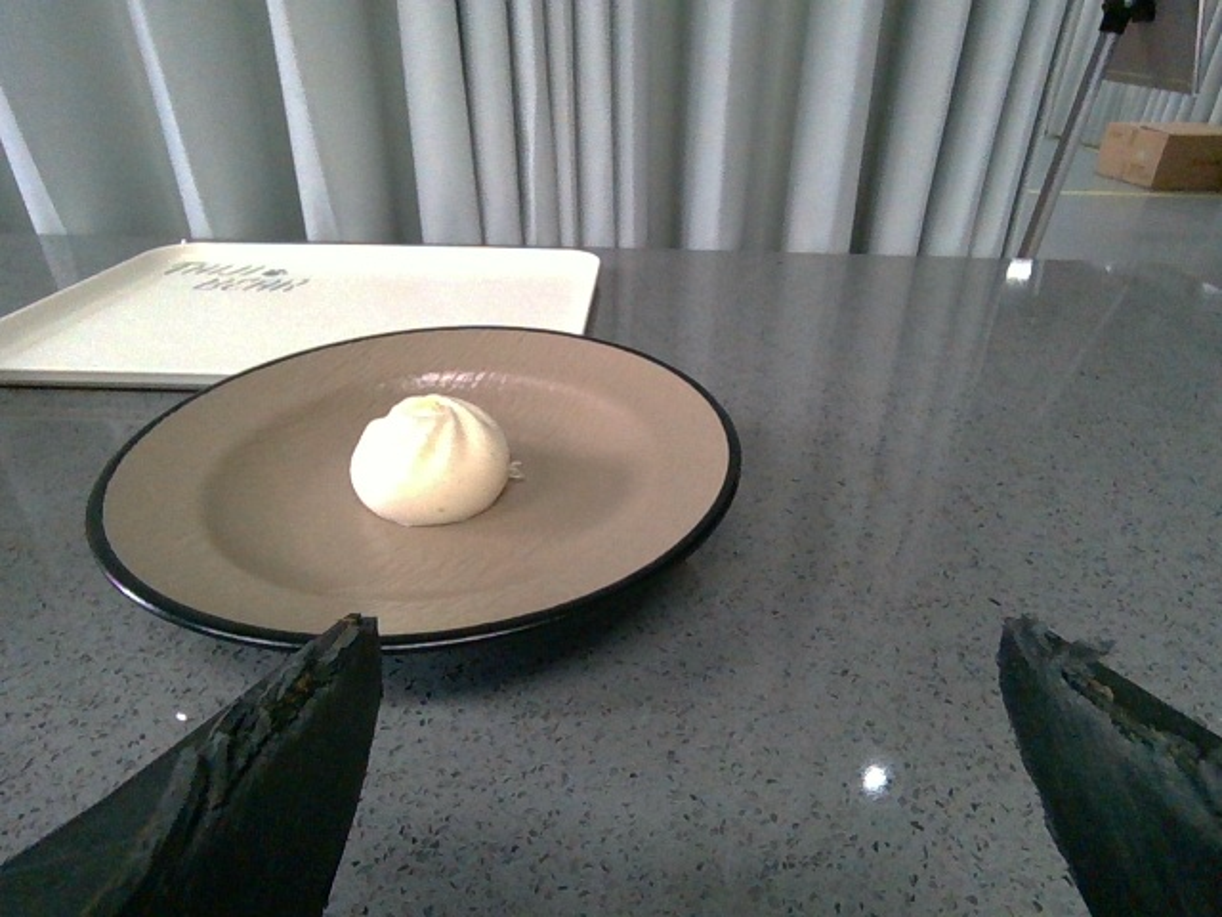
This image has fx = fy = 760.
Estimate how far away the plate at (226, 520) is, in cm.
24.3
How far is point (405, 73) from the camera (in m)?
0.65
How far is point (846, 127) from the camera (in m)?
0.65
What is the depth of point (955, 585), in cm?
28.4
